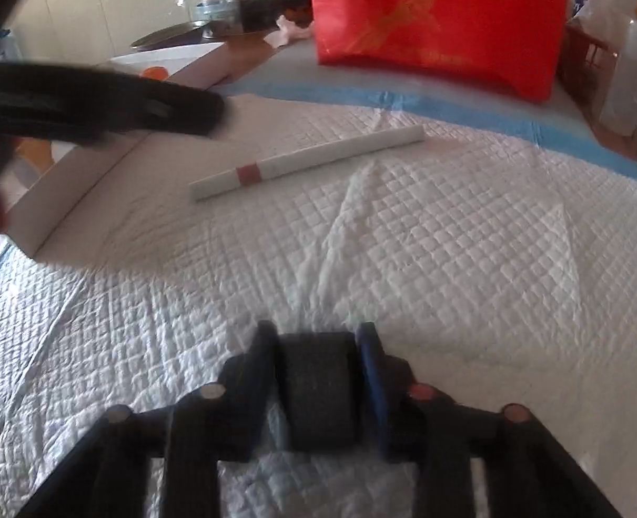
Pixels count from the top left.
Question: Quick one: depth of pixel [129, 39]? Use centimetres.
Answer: 75.9 cm

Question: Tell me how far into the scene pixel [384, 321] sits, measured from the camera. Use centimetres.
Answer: 12.8 cm

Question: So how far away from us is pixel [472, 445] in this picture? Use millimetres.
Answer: 66 mm

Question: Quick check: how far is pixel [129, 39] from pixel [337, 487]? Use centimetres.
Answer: 122.5 cm

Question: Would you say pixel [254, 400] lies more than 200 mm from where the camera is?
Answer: No

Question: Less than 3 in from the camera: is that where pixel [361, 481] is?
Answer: No

